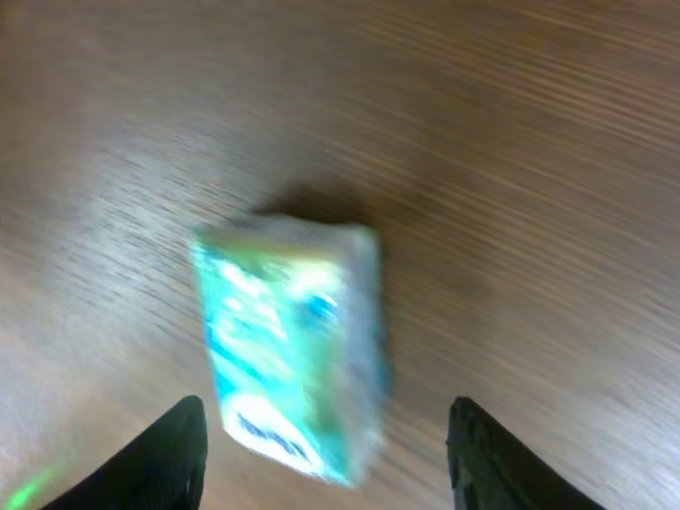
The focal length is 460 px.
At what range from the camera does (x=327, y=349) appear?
11.6 cm

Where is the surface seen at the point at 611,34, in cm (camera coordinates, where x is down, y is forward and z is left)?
(-4.5, 9.5, -5.5)

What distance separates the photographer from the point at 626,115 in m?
0.099

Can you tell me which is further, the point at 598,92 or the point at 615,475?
the point at 615,475

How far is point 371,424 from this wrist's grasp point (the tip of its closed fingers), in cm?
5.1

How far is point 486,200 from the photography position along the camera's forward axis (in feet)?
0.383

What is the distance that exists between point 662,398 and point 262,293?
104mm

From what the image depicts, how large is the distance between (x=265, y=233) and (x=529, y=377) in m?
0.083

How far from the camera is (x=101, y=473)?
0.062m

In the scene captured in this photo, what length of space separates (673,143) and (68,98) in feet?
0.598

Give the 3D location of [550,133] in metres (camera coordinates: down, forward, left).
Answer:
(-0.028, 0.106, -0.048)

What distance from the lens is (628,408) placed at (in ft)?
0.401

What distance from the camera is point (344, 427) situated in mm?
126

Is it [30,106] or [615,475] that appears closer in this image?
[615,475]

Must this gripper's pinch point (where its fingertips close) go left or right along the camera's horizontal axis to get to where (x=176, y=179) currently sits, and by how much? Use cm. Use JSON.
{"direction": "left", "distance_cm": 5.2}

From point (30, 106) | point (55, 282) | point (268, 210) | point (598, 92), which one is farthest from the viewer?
point (55, 282)

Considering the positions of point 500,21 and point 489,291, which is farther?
point 489,291

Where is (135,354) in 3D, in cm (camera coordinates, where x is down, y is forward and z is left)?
(4.5, 20.2, 9.2)

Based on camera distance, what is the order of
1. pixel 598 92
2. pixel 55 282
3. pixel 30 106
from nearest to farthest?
1. pixel 598 92
2. pixel 30 106
3. pixel 55 282

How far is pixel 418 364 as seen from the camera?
143mm

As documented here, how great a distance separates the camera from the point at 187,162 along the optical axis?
0.492 feet

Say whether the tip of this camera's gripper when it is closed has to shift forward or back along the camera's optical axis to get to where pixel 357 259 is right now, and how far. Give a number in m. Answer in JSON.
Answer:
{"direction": "forward", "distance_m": 0.026}

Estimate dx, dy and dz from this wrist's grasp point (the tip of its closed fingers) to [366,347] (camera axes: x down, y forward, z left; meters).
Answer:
(-0.008, 0.038, -0.011)

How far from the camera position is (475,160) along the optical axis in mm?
114

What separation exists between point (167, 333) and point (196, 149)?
82 mm

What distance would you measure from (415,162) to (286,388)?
6.9 centimetres

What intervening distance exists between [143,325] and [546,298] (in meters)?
0.155
